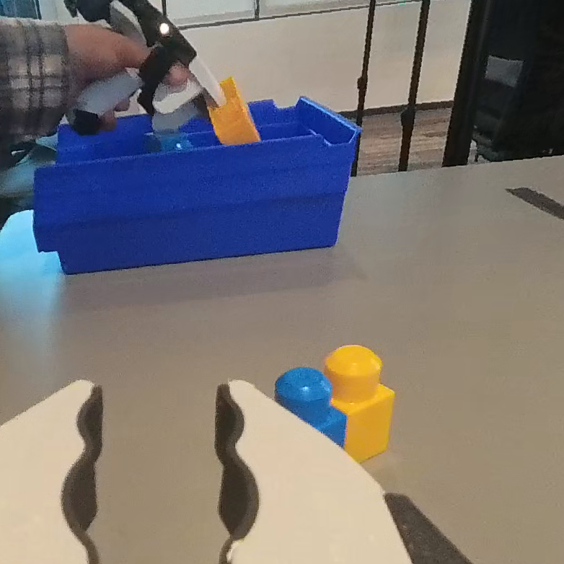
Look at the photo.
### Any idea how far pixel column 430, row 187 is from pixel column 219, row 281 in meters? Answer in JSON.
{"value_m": 0.34}

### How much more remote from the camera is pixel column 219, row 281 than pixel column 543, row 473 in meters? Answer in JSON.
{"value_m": 0.23}

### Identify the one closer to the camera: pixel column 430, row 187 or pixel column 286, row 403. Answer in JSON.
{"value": "pixel column 286, row 403"}

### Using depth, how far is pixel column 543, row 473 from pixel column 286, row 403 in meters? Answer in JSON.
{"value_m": 0.14}

